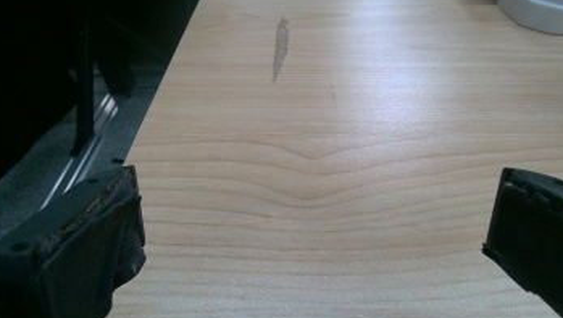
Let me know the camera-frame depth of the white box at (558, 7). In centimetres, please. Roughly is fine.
23
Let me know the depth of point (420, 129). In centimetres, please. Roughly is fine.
18
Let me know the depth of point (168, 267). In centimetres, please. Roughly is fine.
13
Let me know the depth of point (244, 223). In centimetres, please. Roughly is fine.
14
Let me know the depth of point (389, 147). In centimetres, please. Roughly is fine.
17
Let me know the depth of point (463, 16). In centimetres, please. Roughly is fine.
27
